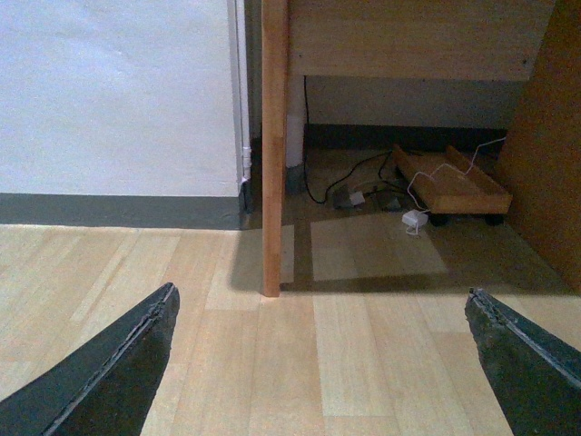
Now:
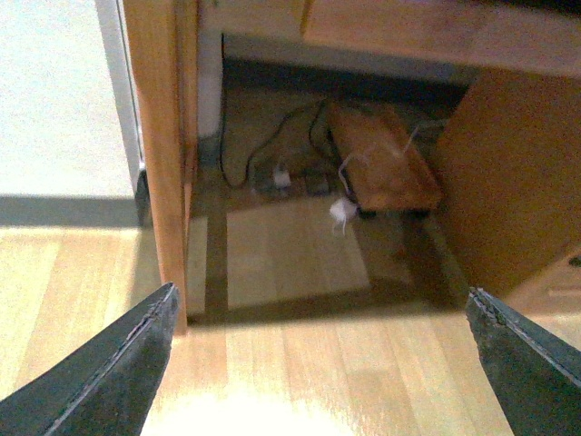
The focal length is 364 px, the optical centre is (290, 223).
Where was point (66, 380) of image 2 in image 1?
on the gripper
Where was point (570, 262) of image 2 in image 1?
out of view
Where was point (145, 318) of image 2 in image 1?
on the gripper
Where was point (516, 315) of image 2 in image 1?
on the gripper
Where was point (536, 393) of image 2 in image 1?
on the gripper
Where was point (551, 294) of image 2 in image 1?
out of view
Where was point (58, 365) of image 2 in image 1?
on the gripper
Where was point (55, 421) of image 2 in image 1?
on the gripper
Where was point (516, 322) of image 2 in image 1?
on the gripper
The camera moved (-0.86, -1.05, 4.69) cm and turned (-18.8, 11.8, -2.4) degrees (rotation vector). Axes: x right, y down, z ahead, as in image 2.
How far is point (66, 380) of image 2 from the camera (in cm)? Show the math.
In image 1: it moves with the camera, so can't triangulate
Depth ≈ 6.5 cm
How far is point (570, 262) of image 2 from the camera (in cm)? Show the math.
In image 1: out of view, so can't triangulate
Depth ≈ 73.4 cm
